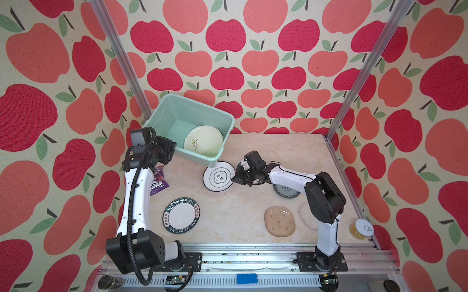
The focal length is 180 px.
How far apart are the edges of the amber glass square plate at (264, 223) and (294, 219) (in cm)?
14.6
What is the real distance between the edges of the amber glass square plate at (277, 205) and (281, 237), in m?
0.145
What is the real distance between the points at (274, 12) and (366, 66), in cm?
52.8
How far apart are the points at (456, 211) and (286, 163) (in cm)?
66.7
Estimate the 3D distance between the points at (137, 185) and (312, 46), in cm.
95.6
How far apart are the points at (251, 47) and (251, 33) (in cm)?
5.7
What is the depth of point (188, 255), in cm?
76.7
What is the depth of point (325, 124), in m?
1.193
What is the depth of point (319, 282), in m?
0.716
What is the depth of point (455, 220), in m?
0.547
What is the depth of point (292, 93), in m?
1.046
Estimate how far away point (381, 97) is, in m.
0.838
